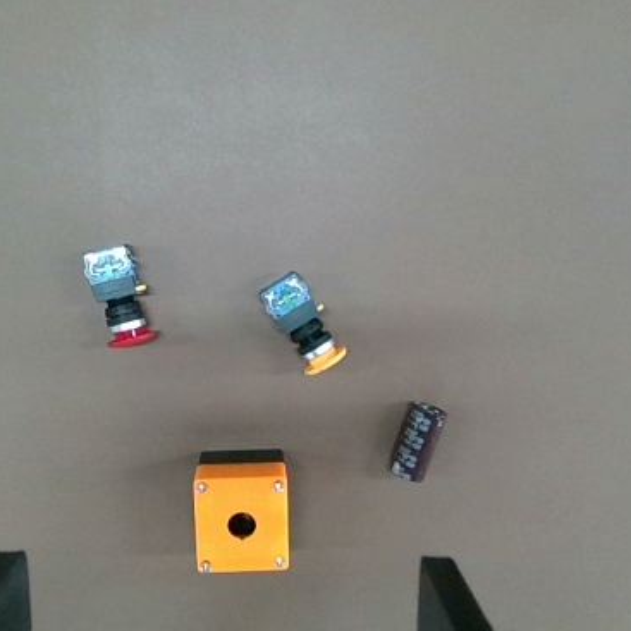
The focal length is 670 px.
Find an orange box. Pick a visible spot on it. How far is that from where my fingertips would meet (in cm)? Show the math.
Where the fingertips would meet: at (230, 573), depth ≈ 16.4 cm
Orange box: at (241, 487), depth ≈ 51.2 cm
Ahead = object depth - fingertip depth = 51.2 - 16.4 = 34.8 cm
Right of the fingertips ≈ -1.4 cm
Down from the fingertips ≈ 6.0 cm
Straight-line distance = sqrt(ahead^2 + right^2 + down^2) = sqrt(34.8^2 + (-1.4)^2 + 6.0^2) = 35.3 cm
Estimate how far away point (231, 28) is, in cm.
50.5
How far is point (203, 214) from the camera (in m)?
0.531
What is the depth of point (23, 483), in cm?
57.0
